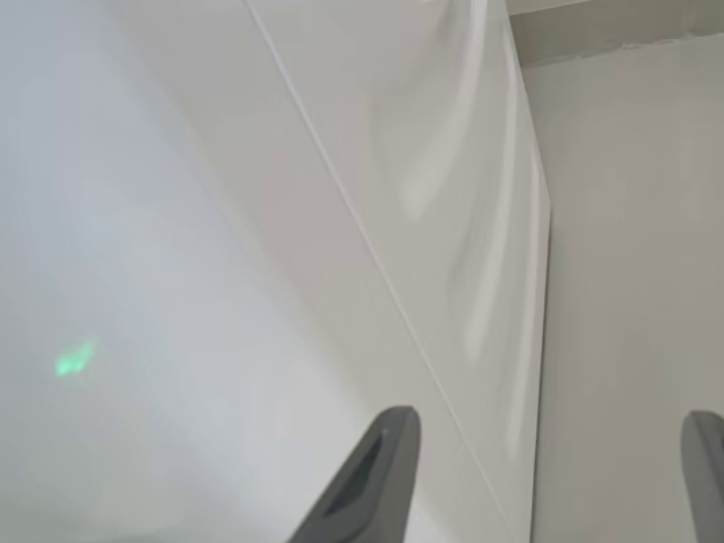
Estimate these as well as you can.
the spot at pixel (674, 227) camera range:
57 cm
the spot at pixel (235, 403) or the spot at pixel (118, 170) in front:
The spot at pixel (118, 170)
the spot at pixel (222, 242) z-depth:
18 cm
